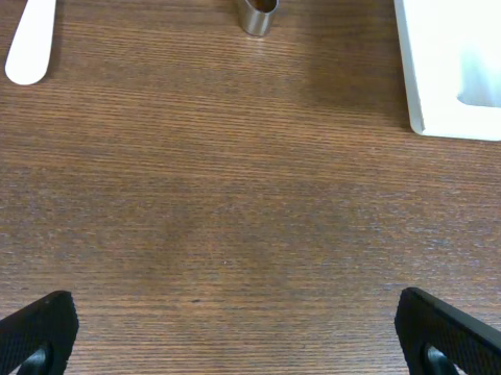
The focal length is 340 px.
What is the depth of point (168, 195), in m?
0.18
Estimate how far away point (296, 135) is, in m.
0.20
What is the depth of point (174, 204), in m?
0.18
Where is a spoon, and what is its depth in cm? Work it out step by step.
Pixel: (27, 58)
Edge pixels: (13, 36), (50, 45)
Size in the image = √((50 - 13)² + (45 - 36)²) = 38 px
Real size ≈ 2.2 cm
Distance from the camera = focal length · real size / size in the image = 340 · 2.2 / 38 = 19.7 cm
